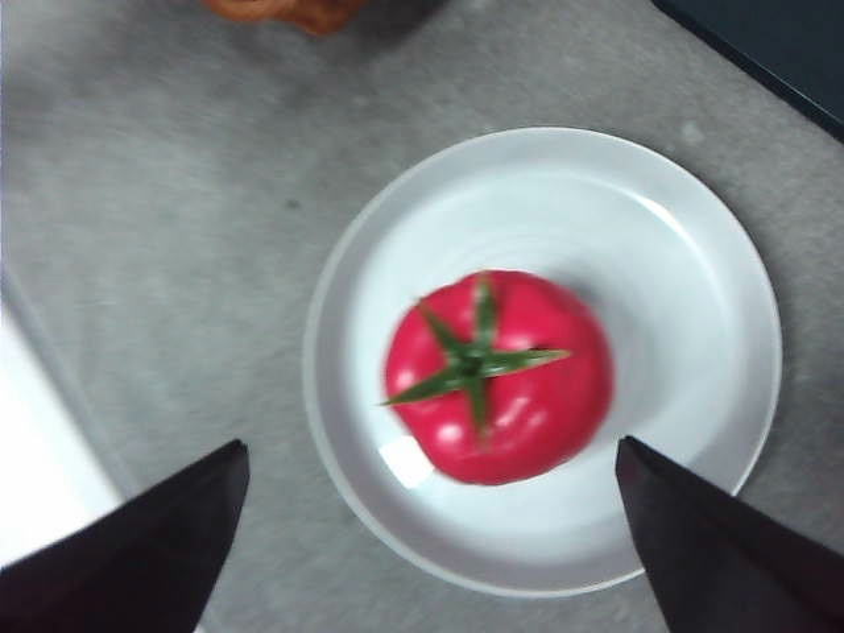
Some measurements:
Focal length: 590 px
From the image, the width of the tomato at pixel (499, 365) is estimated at 7 centimetres.
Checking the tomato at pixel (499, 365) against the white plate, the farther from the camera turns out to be the white plate.
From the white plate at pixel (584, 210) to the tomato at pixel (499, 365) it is 10 centimetres.
